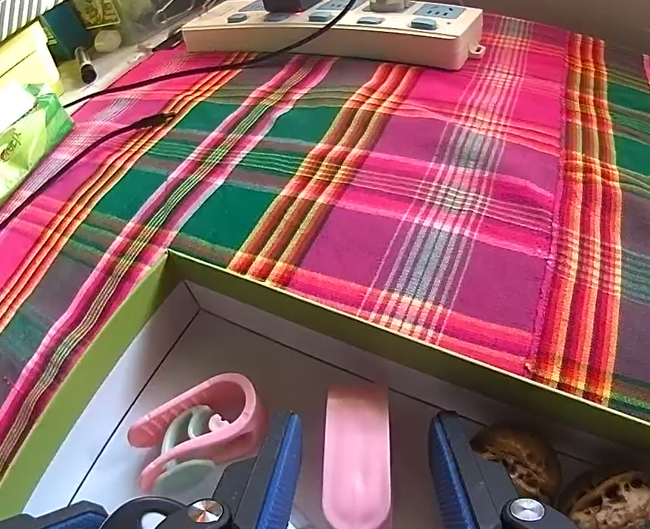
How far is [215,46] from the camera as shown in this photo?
0.357 metres

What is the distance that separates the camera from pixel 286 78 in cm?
29.9

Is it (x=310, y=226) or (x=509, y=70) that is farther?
(x=509, y=70)

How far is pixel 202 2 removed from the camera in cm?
47.9

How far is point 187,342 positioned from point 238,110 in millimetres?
171

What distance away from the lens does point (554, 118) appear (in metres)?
0.232

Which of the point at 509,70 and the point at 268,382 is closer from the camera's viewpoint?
the point at 268,382

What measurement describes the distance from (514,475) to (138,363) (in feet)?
0.420

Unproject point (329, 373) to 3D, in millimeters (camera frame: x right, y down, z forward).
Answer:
(1, 36, 148)

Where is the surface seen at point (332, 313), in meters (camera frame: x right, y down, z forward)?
(0.002, 0.013, 0.126)

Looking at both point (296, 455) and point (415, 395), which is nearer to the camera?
point (296, 455)

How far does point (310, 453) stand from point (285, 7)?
331 mm

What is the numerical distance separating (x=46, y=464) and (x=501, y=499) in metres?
0.136

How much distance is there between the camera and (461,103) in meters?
0.249

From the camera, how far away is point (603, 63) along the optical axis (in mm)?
279

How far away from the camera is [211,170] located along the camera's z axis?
0.238 meters

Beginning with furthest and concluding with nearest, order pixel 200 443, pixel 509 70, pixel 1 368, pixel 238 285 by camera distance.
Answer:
pixel 509 70
pixel 1 368
pixel 238 285
pixel 200 443

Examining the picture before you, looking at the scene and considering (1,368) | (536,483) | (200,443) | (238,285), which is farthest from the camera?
(1,368)

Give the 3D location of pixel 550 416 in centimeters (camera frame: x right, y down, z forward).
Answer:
(5.9, 3.9, 10.4)

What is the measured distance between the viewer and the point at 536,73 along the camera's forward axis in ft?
0.887

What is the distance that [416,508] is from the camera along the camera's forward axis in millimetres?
116

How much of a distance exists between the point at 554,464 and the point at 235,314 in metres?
0.115

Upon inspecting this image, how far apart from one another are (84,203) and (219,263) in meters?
0.120
